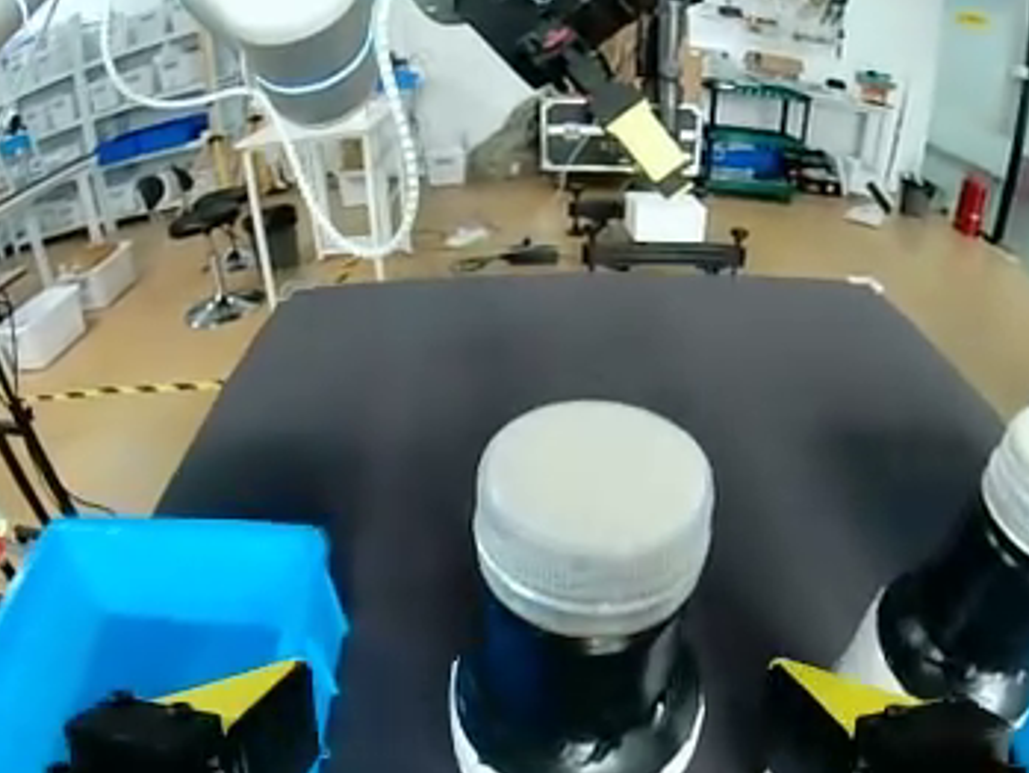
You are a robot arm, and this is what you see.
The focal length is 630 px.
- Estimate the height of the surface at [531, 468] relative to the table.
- 19.9 centimeters
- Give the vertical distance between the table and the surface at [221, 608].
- 2.1 centimeters
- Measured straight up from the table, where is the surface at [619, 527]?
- 19.9 centimeters
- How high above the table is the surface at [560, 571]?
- 19.4 centimeters
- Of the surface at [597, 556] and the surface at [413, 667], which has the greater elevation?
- the surface at [597, 556]
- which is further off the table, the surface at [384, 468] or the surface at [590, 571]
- the surface at [590, 571]
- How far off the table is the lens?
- 26.5 centimeters
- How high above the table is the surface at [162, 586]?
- 3.4 centimeters
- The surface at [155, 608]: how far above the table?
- 1.6 centimeters
